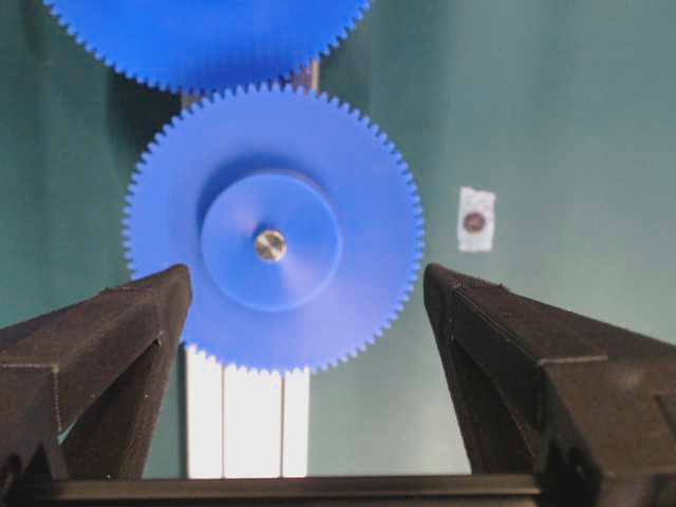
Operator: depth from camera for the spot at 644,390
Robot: ~9.0 centimetres
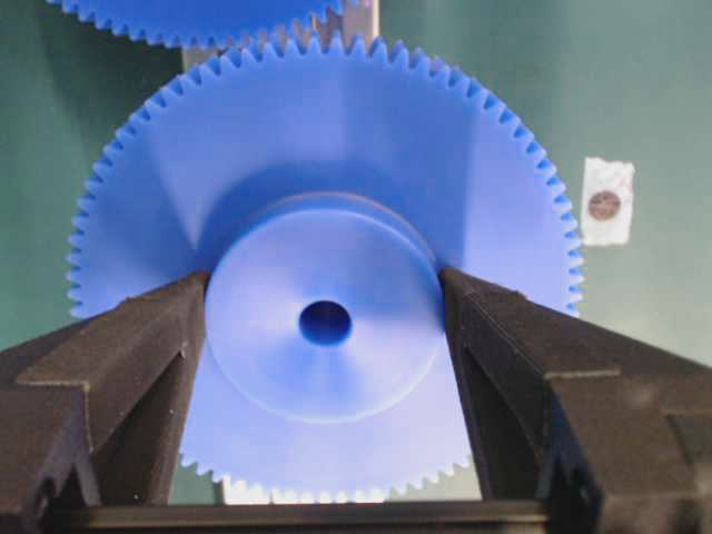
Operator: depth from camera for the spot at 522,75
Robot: ~23.9 centimetres
